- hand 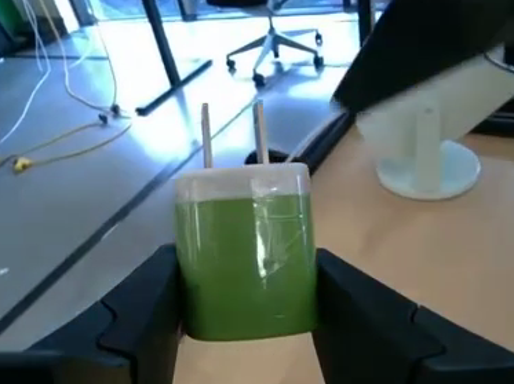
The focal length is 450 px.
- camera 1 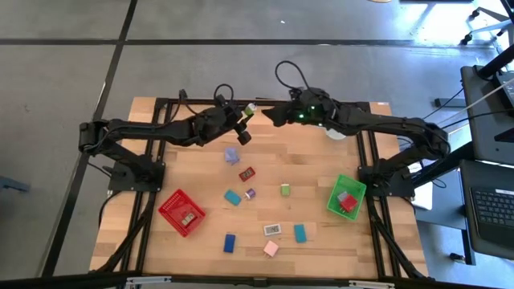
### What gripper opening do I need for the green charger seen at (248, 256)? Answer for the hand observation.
1.1 inches

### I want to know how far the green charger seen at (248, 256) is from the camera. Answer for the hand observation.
3.4 inches

